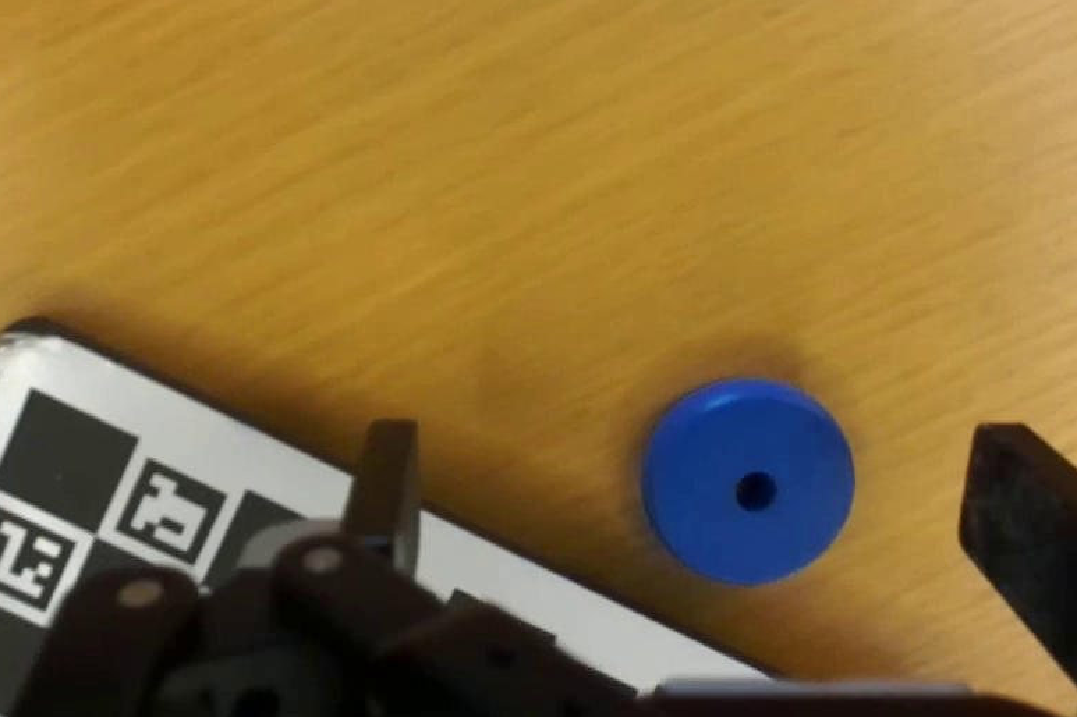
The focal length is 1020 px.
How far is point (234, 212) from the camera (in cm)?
17.5
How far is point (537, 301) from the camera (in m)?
0.18
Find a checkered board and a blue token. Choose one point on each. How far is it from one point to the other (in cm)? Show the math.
Checkered board: pixel (99, 475), depth ≈ 17.6 cm
Blue token: pixel (750, 482), depth ≈ 18.6 cm
Difference in the image plane ≈ 11.5 cm
Depth difference = 18.6 − 17.6 = 1.0 cm
Distance = √(difference in the image plane² + depth difference²) = √(11.5² + 1.0²) = 11.5 cm
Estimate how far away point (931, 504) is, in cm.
19.5
